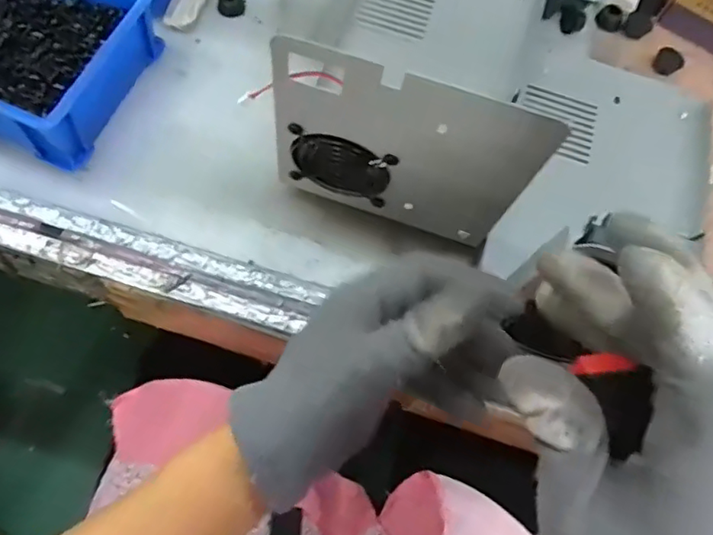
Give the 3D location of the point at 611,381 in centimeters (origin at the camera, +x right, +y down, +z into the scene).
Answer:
(8.8, 3.9, 21.2)

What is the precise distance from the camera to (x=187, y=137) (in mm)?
445

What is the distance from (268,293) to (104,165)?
0.534 feet

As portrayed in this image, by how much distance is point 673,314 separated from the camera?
0.173m

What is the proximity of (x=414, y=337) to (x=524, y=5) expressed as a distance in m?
0.373

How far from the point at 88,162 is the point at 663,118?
1.501 ft

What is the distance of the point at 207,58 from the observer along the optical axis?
47.7cm

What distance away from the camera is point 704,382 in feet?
0.562

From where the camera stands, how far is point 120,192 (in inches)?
16.86

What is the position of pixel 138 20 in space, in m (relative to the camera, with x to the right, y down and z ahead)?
(-0.163, -0.185, 0.415)

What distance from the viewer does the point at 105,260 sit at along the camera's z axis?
1.319ft

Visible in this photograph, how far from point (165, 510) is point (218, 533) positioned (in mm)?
27

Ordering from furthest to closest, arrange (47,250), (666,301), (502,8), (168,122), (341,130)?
1. (502,8)
2. (168,122)
3. (47,250)
4. (341,130)
5. (666,301)

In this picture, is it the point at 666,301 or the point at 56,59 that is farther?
the point at 56,59

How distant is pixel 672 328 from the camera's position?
0.174 m

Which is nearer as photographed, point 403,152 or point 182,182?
point 403,152

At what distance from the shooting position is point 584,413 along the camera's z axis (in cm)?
20.0

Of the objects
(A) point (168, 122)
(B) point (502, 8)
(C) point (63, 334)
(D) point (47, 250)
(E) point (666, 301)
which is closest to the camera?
(E) point (666, 301)

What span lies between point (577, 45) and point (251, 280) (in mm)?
354

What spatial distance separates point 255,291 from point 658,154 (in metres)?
0.331

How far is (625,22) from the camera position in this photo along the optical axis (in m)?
0.527

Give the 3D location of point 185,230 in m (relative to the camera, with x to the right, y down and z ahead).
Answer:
(-0.128, -0.028, 0.427)

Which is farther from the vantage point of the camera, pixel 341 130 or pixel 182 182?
pixel 182 182
